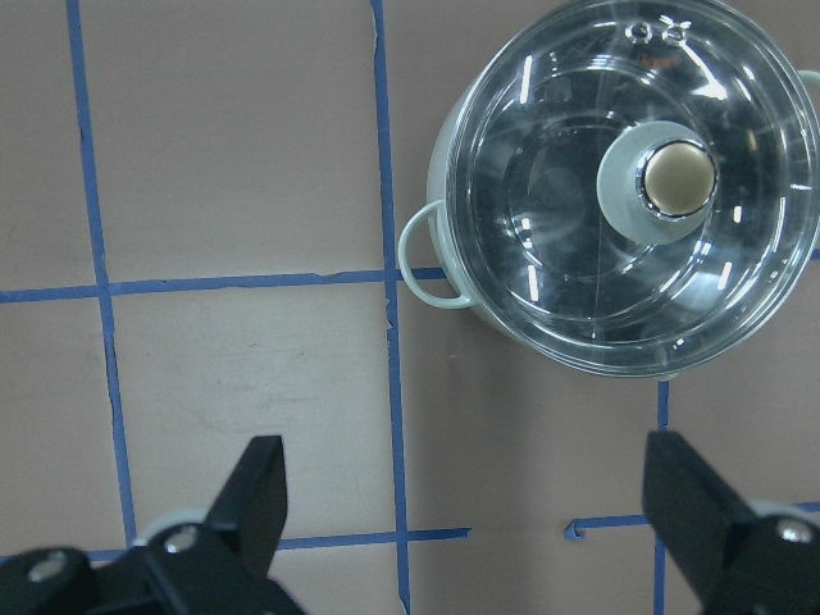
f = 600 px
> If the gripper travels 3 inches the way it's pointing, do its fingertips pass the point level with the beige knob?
No.
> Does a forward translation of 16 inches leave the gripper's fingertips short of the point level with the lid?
No.
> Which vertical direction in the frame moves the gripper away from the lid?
Down.
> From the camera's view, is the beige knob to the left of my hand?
No.
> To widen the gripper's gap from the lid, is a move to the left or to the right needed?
Left.
